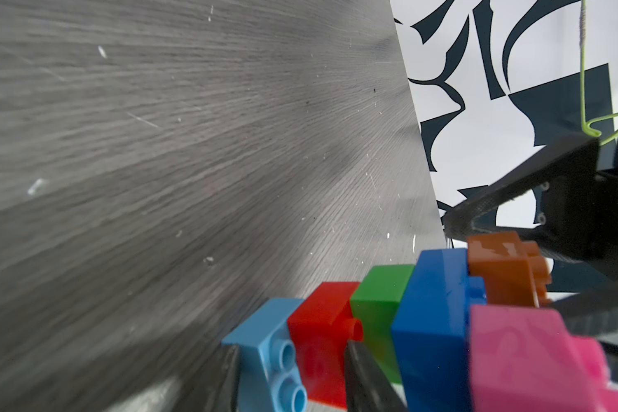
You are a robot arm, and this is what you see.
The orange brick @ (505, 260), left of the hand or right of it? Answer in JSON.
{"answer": "right"}
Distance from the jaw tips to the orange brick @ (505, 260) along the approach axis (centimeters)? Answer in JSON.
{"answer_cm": 1.7}
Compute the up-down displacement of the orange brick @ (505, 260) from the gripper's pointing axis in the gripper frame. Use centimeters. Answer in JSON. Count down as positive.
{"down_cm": -2.8}
